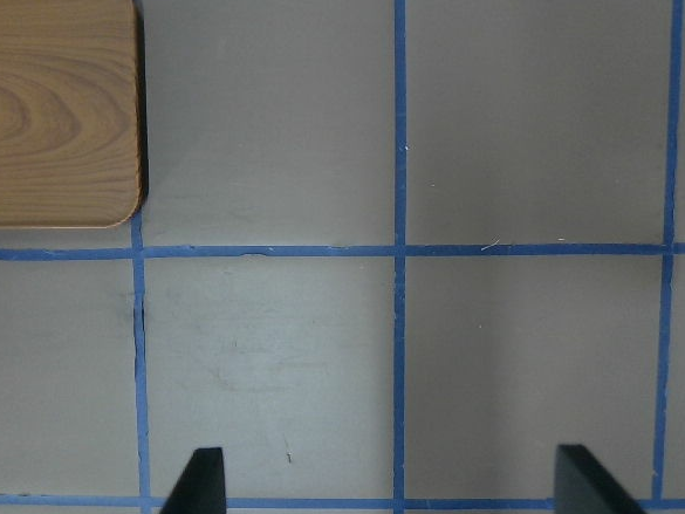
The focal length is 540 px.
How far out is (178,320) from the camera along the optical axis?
503 millimetres

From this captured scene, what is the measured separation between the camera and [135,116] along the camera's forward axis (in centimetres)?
48.7

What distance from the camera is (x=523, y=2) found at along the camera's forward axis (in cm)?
47.5

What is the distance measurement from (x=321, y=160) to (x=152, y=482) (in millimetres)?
343

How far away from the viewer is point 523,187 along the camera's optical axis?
0.486 metres

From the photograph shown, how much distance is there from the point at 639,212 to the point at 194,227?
0.402m

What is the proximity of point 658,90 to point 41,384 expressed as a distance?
0.625m

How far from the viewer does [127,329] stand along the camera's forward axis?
1.656ft

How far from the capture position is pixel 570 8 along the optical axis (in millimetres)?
475

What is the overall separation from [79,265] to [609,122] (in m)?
0.498

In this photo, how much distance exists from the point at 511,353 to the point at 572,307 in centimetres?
6.9

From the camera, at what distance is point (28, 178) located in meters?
0.495

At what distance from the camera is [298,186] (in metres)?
0.492

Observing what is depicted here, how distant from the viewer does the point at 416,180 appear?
1.602 feet

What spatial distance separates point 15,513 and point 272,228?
37.2cm

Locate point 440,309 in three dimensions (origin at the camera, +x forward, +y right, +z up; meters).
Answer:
(0.495, 0.090, -0.048)

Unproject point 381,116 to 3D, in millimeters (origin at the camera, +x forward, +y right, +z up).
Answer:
(486, 35, 126)

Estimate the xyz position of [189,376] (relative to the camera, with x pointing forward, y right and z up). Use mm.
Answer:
(506, -143, -112)
